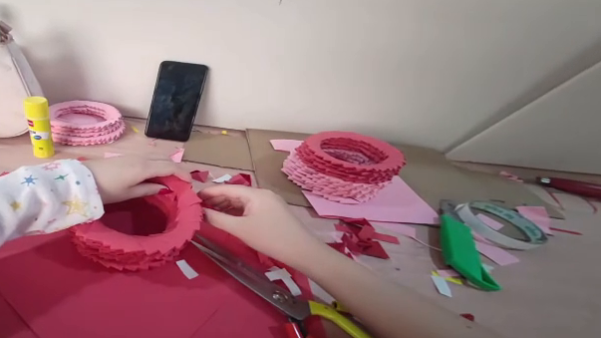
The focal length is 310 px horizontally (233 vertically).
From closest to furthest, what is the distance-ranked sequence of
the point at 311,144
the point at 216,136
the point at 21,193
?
the point at 21,193 < the point at 311,144 < the point at 216,136

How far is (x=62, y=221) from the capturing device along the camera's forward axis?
0.202 m

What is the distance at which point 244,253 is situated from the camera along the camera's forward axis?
0.339 meters

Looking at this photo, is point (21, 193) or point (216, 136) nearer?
point (21, 193)

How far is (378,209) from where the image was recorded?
504mm

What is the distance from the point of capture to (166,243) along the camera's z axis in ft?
0.787

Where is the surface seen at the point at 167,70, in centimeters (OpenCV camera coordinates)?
(-18.3, -20.4, 45.7)

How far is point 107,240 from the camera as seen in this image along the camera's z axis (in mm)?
220

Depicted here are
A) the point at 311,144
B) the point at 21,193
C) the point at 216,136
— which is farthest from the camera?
the point at 216,136

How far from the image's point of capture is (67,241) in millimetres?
243

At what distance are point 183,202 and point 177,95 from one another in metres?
0.289

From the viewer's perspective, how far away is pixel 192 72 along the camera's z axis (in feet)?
1.553

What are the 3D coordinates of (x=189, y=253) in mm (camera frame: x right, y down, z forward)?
(-98, 112, 301)

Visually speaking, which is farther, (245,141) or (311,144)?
(245,141)

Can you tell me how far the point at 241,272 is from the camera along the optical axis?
1.013 ft

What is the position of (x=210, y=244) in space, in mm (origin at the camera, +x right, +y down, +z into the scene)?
(-83, 104, 323)

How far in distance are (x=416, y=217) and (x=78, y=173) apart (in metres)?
0.440

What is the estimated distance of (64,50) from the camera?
1.349 feet

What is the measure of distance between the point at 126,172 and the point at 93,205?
0.162 feet

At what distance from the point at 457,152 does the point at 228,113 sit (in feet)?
1.311

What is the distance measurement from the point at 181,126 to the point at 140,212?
0.237 meters

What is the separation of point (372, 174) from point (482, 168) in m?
0.341
